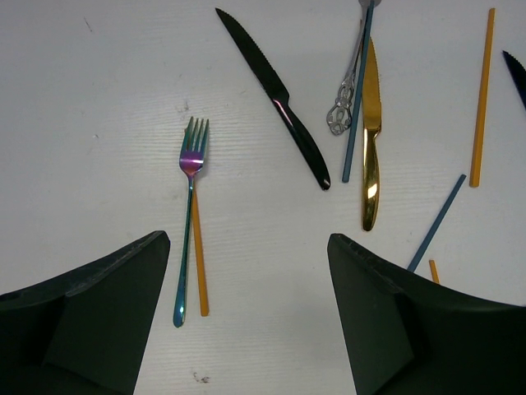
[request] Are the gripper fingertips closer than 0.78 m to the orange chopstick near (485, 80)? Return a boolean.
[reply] True
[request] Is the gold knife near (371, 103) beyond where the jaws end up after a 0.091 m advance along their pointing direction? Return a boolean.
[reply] True
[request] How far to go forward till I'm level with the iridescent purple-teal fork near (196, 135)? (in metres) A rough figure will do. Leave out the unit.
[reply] 0.17
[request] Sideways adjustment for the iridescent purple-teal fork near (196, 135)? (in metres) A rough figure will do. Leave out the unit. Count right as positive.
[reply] -0.06
